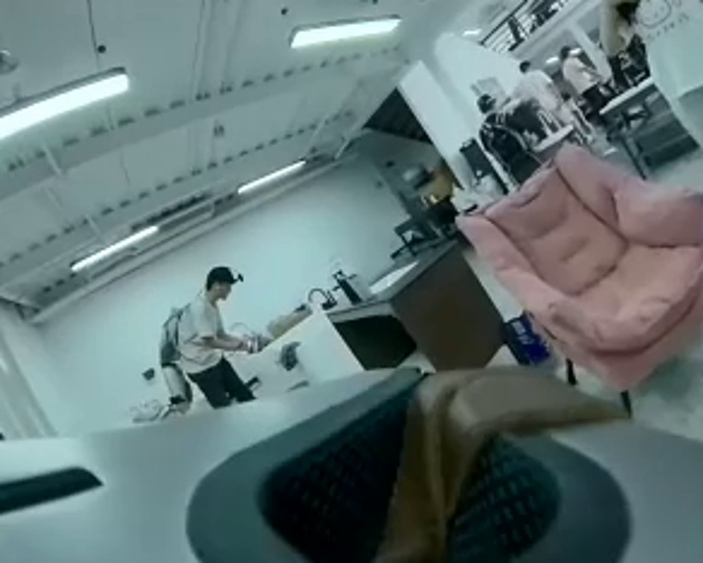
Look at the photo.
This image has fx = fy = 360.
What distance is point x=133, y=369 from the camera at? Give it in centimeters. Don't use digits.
four hundred fifty-one centimetres
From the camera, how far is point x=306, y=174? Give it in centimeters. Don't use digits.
five hundred nineteen centimetres
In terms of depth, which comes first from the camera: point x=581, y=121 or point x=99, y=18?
point x=99, y=18
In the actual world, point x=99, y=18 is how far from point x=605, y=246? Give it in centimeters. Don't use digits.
two hundred seventy-seven centimetres
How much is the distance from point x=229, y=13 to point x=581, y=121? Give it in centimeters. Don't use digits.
three hundred sixty-seven centimetres
